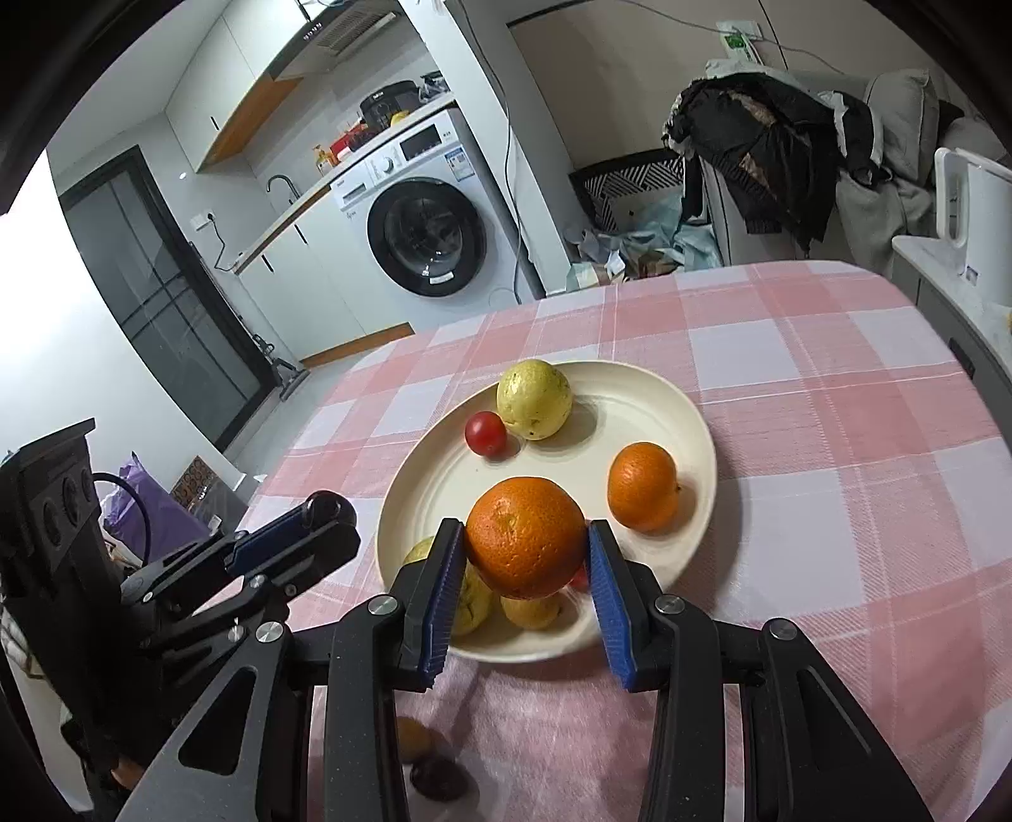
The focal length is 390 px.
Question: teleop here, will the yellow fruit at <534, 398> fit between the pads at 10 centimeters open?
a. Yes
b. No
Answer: a. Yes

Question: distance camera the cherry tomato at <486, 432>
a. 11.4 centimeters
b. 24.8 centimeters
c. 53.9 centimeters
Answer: b. 24.8 centimeters

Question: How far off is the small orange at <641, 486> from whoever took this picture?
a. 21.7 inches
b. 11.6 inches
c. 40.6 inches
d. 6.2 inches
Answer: d. 6.2 inches

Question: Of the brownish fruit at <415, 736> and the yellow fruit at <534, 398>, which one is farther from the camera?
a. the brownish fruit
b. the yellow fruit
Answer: b. the yellow fruit

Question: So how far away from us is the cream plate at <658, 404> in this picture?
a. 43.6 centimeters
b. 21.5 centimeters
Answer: b. 21.5 centimeters

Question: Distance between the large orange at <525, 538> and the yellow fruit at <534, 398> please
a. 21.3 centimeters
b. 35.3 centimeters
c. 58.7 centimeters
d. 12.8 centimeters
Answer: d. 12.8 centimeters

